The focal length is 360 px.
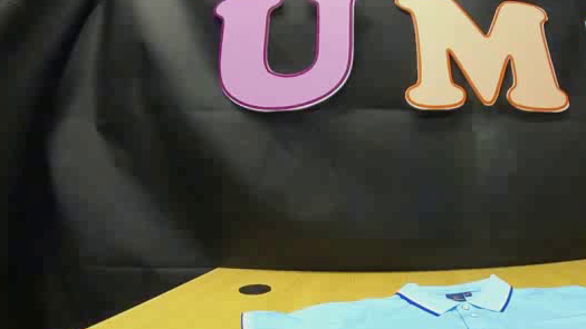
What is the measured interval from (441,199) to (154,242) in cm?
56.9

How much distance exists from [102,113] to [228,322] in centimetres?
59.6

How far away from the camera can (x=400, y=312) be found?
1.220 ft

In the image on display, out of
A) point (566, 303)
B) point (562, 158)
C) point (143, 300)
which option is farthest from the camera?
point (143, 300)

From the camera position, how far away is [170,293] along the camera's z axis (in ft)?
1.613

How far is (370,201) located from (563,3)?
66.6 centimetres

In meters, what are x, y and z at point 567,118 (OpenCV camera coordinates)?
(0.511, -0.118, 0.528)

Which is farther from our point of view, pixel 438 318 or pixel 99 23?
pixel 99 23

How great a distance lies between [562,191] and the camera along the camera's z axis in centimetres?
52.4

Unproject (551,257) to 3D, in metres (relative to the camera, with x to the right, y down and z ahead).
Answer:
(0.487, 0.193, 0.525)

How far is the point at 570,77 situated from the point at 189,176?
0.789m

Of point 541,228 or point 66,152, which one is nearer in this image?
point 541,228

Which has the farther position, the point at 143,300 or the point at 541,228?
the point at 143,300

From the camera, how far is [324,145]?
2.081 feet

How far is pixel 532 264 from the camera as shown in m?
0.537

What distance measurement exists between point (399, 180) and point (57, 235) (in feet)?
2.571

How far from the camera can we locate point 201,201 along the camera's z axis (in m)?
0.677

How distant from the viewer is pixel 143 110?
2.302ft

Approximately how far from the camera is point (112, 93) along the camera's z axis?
71.8 centimetres

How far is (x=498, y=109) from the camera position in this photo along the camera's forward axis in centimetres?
56.3

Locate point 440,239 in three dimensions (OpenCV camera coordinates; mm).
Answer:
(260, 150, 582)

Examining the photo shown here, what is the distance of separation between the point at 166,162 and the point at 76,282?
0.407 m

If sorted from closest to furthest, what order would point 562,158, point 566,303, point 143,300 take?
point 566,303
point 562,158
point 143,300
